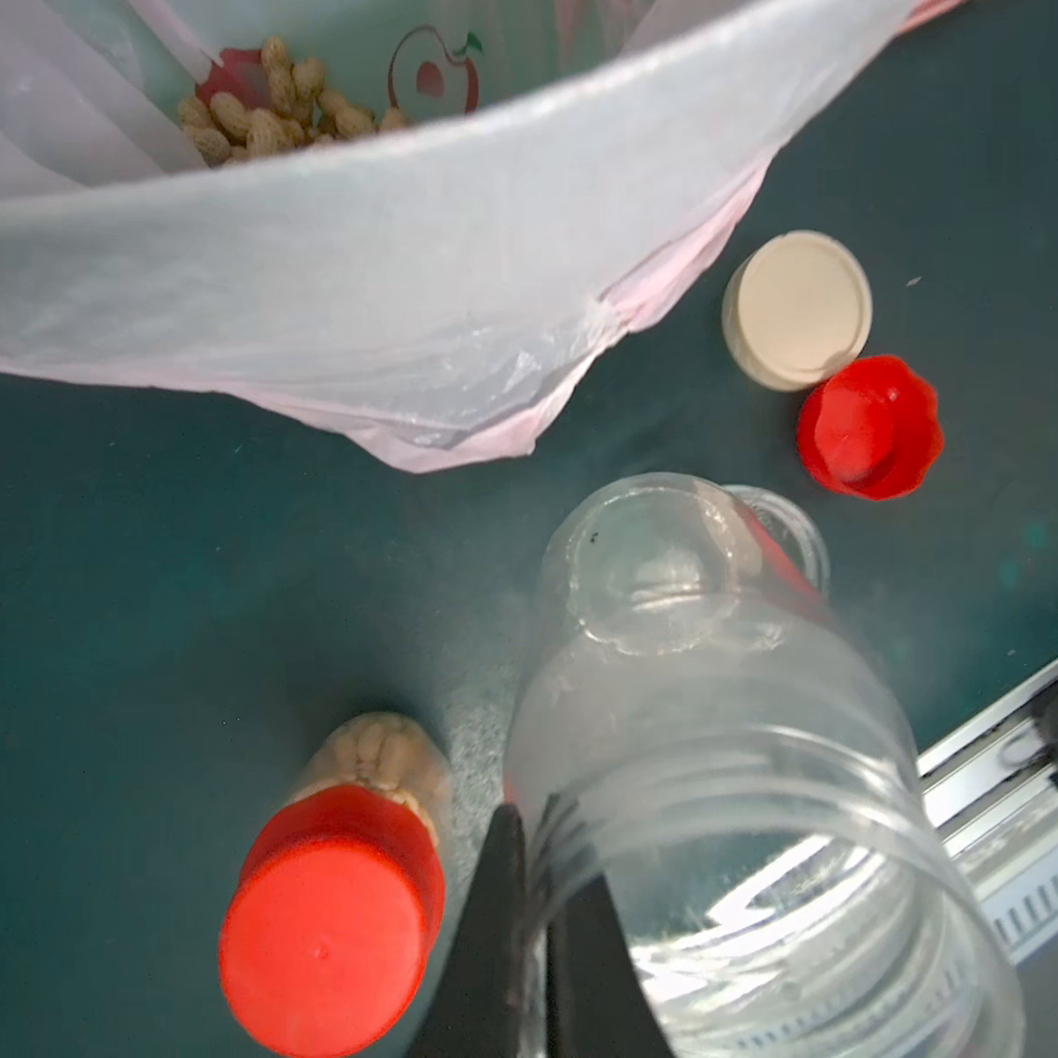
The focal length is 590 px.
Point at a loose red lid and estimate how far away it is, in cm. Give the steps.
Location: (869, 426)
Edges: (823, 383), (922, 482)
Span in pixels = √((922 - 823)² + (482 - 383)²) = 140 px
True span ≈ 7.4 cm
Depth = focal length × true span / span in pixels = 590 × 7.4 / 140 = 31.2 cm
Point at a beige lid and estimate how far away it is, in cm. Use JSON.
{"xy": [797, 309], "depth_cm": 32.7}
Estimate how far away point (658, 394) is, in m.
0.335
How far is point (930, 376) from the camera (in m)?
0.354
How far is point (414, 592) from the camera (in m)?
0.318
